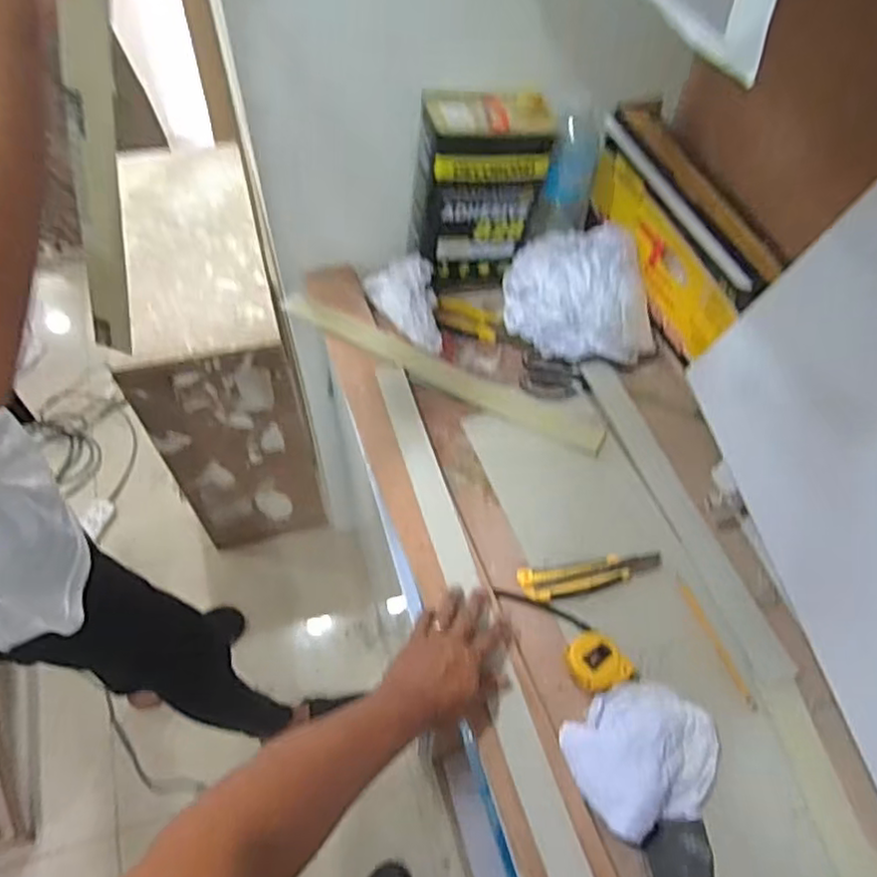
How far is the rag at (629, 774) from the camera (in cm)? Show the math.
Opposite edges: (628, 683), (691, 821)
Actual size parallel to the image plane ≈ 15.9 cm
Size in the image = √((691 - 628)² + (821 - 683)²) = 152 px
Focal length ≈ 650 px
Distance = focal length · actual size / size in the image = 650 · 15.9 / 152 = 68.0 cm
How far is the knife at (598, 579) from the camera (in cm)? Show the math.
Opposite edges: (518, 583), (661, 563)
Actual size parallel to the image plane ≈ 17.5 cm
Size in the image = √((661 - 518)² + (583 - 563)²) = 144 px
Distance = focal length · actual size / size in the image = 650 · 17.5 / 144 = 79.0 cm
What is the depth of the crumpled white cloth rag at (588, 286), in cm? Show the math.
Opposite edges: (502, 296), (646, 296)
Actual size parallel to the image plane ≈ 21.1 cm
Size in the image = 646 - 502 = 144 px
Distance = focal length · actual size / size in the image = 650 · 21.1 / 144 = 95.2 cm
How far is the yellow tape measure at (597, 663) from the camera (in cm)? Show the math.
Opposite edges: (579, 633), (627, 683)
Actual size parallel to the image plane ≈ 7.7 cm
Size in the image = √((627 - 579)² + (683 - 633)²) = 69 px
Distance = focal length · actual size / size in the image = 650 · 7.7 / 69 = 72.5 cm
